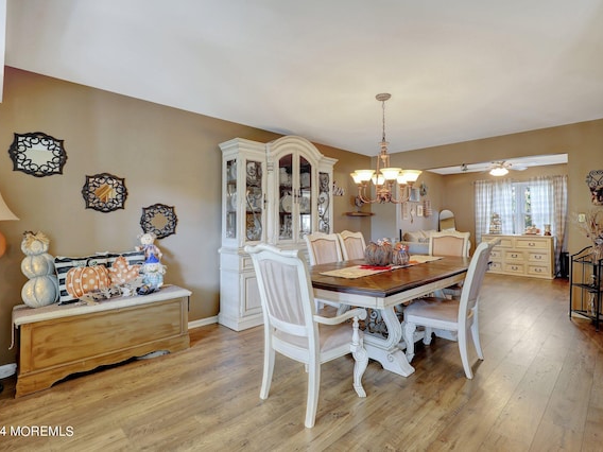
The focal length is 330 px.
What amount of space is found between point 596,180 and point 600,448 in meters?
3.17

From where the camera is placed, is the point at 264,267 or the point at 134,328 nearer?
the point at 264,267

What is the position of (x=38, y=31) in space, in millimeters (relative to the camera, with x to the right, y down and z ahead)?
(-1613, -1198, 2072)

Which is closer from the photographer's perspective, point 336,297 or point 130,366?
point 336,297

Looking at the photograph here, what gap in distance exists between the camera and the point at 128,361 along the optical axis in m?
2.78

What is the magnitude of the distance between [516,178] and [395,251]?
591 cm

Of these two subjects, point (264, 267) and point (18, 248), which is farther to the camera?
point (18, 248)

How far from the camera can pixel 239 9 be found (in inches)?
71.1

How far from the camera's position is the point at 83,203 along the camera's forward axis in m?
2.91

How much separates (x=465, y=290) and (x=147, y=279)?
2.63m

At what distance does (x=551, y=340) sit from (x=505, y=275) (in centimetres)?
406

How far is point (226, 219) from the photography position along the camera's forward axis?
12.3 ft

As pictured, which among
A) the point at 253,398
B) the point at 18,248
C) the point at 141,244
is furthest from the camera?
the point at 141,244

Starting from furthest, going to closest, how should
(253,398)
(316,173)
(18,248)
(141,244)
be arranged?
1. (316,173)
2. (141,244)
3. (18,248)
4. (253,398)

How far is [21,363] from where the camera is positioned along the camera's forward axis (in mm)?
2244

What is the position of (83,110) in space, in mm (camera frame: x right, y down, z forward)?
(-1879, -994, 2900)

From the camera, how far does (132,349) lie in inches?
107

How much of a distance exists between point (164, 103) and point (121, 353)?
7.62ft

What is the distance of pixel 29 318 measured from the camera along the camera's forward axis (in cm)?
227

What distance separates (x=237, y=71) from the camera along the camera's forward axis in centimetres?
257

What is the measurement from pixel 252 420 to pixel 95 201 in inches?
90.1

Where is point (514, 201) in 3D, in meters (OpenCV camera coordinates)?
(4.73, -0.56, 7.31)

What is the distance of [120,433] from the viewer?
6.04 ft
